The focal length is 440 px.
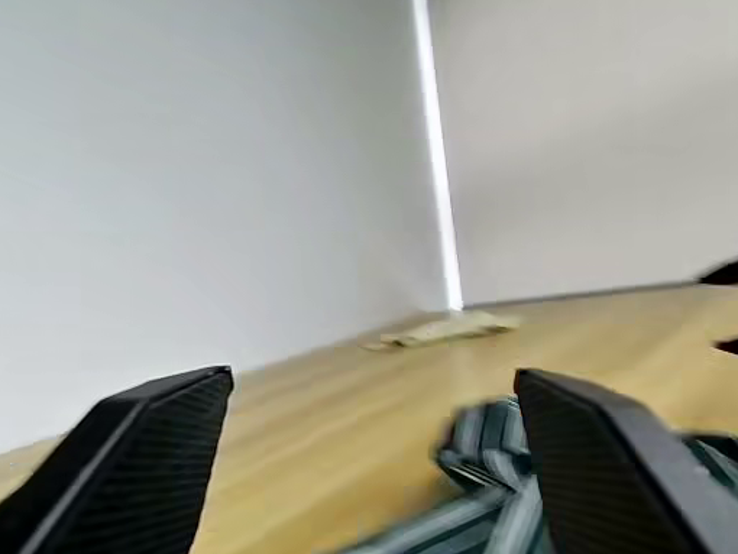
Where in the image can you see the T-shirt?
[541,537]

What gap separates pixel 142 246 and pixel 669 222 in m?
0.96

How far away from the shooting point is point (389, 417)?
443mm

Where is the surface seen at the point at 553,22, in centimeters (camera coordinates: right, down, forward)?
(38.2, -52.3, 98.3)

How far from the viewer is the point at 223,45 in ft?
2.58

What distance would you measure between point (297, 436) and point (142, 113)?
0.54 meters

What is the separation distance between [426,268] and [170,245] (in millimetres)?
595

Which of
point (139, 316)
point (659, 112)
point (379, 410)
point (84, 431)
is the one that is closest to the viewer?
point (84, 431)

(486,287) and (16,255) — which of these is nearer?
(16,255)

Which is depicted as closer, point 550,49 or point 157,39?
point 157,39

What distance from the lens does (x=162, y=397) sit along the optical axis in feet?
0.23

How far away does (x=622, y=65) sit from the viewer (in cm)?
91.7

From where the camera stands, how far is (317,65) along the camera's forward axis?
0.92 meters

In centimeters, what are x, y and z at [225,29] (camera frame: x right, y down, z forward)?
(-24.3, -41.3, 79.1)

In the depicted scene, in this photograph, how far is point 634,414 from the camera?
0.07m

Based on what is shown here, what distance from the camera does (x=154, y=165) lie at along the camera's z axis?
0.69m

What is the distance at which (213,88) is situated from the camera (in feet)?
2.51

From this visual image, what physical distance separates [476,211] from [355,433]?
0.82m
